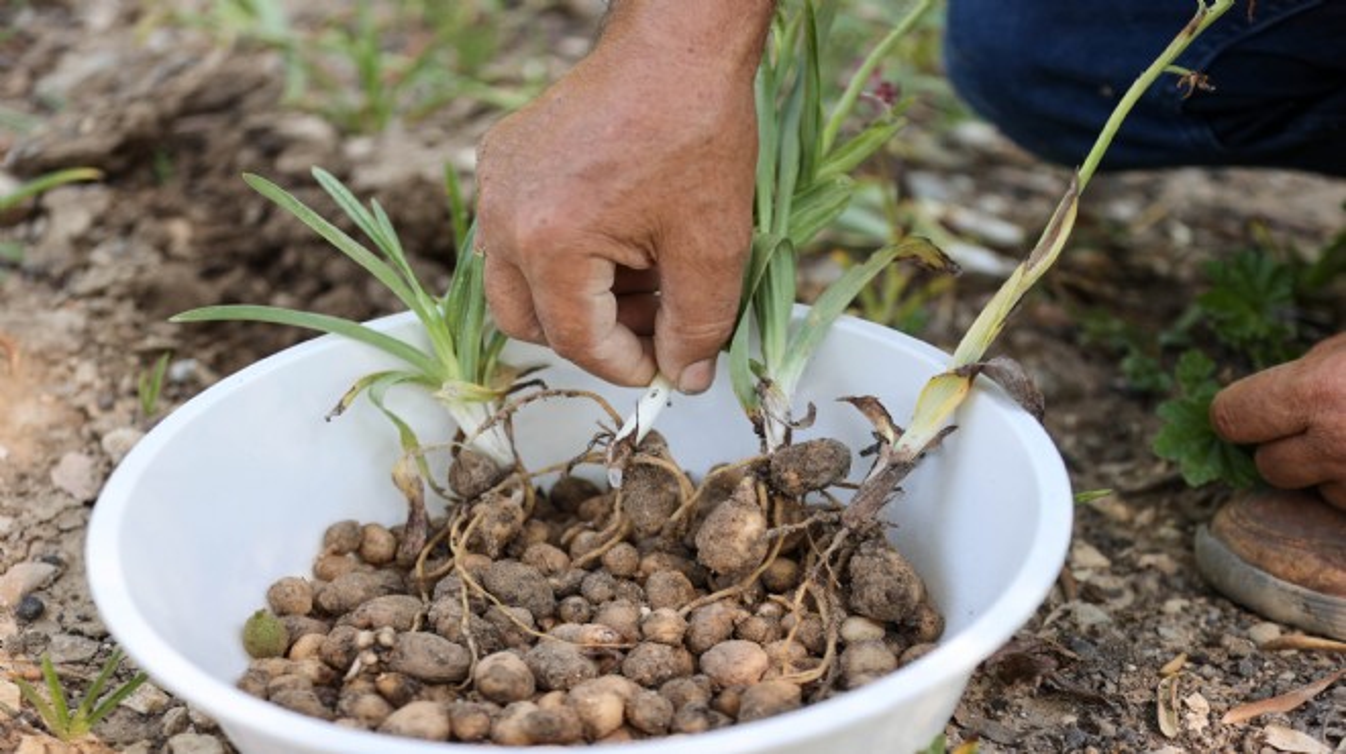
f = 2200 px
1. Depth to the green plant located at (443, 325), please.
It's 31.4 inches away.
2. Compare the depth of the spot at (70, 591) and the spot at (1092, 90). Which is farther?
My answer is the spot at (1092, 90).
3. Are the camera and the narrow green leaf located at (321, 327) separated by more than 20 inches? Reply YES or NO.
YES
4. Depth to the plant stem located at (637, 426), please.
Roughly 30.6 inches from the viewpoint.
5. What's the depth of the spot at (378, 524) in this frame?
About 31.6 inches.
